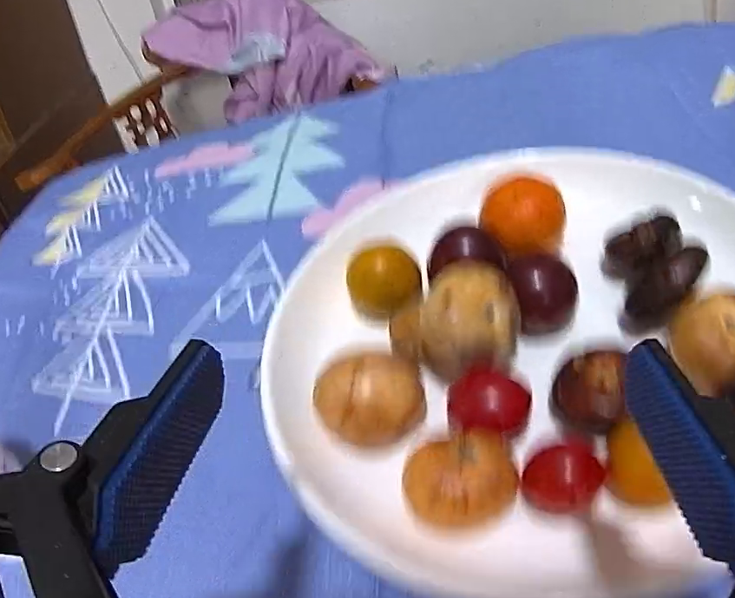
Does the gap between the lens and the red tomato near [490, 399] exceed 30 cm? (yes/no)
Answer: no
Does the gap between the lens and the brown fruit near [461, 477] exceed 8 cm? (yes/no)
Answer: yes
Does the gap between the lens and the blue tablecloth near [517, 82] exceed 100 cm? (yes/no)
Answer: no
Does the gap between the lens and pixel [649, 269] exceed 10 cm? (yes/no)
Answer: yes
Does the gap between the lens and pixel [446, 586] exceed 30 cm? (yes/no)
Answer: no
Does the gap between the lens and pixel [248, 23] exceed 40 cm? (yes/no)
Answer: yes
